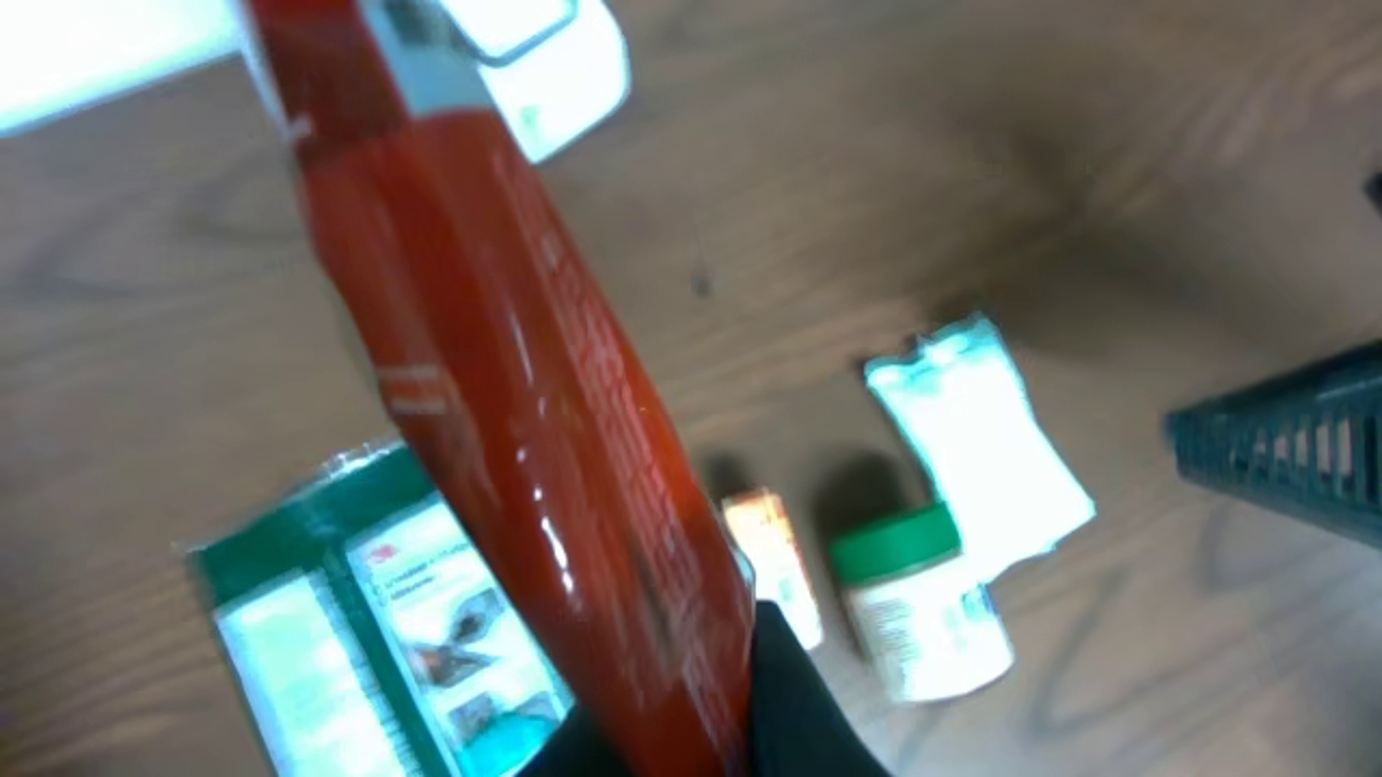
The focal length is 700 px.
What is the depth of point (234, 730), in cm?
34.5
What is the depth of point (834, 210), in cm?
44.4
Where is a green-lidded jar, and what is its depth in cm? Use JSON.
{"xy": [923, 614], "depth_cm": 32.6}
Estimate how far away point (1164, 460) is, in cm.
42.7
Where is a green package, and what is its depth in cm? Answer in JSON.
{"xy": [400, 683], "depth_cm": 34.5}
